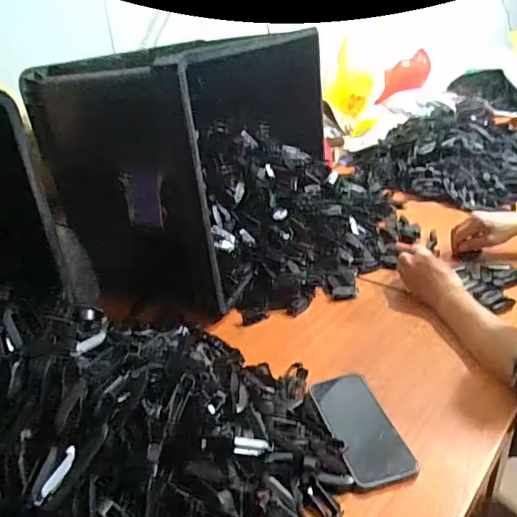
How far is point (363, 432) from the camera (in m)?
0.581
